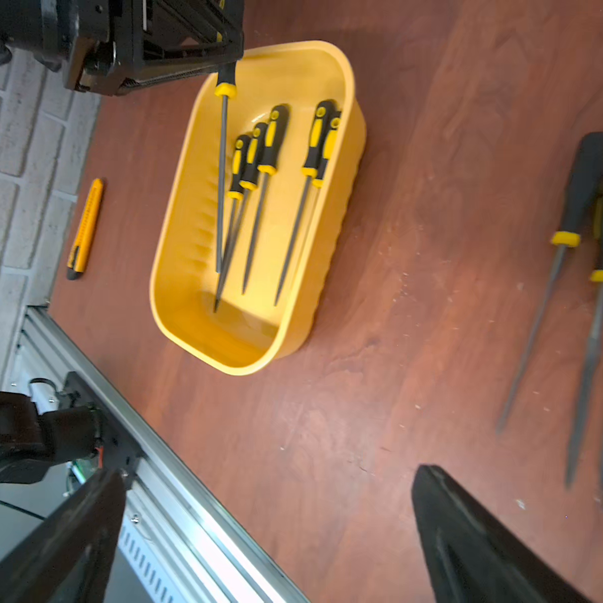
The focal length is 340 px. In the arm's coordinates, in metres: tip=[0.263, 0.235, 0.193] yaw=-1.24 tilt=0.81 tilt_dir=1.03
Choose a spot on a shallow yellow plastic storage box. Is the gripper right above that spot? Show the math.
Shallow yellow plastic storage box: at (298, 74)
Spot straight below the gripper: (413, 400)
Gap right in the picture ≈ -0.071 m
Gap up in the picture ≈ 0.245 m
Picture right, in the arm's axes = (cos(yaw), sin(yaw)) = (cos(-1.24), sin(-1.24)) = (0.325, -0.946)
Picture up, in the arm's axes = (-sin(yaw), cos(yaw)) = (0.946, 0.325)
Move = gap right × picture right + gap up × picture up = -0.071 × (0.325, -0.946) + 0.245 × (0.946, 0.325) = (0.209, 0.147) m
New position = tip + move = (0.263, 0.235) + (0.209, 0.147) = (0.472, 0.382) m
Length of the move = √(0.209² + 0.147²) = 0.256 m
Lined up (within 0.02 m)? 0.256 ≥ 0.02, so no
